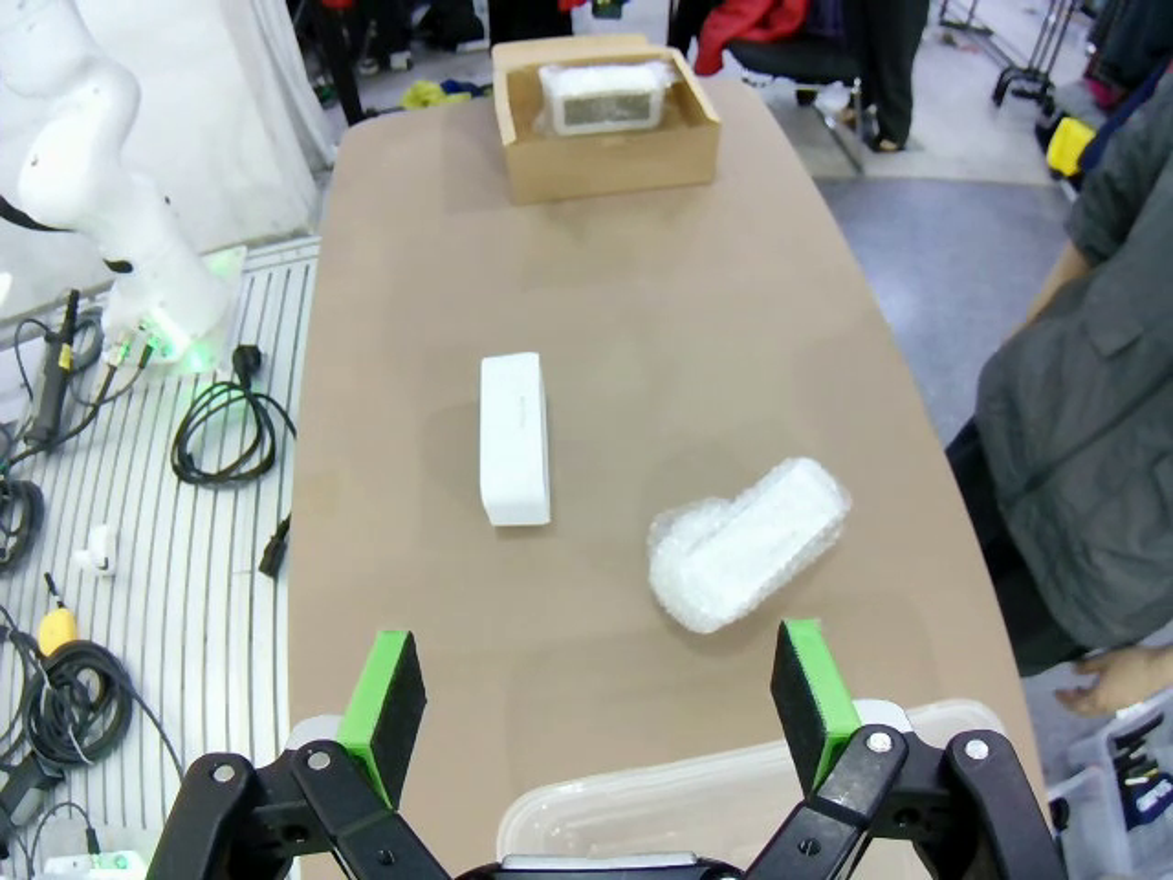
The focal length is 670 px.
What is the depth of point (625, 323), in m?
0.645
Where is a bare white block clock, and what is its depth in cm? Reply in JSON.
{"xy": [514, 440], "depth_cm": 50.2}
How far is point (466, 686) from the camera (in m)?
0.483
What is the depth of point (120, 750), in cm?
56.4
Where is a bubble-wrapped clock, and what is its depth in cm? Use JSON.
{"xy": [752, 543], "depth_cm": 44.3}
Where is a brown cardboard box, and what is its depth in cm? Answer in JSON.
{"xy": [607, 158], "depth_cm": 69.5}
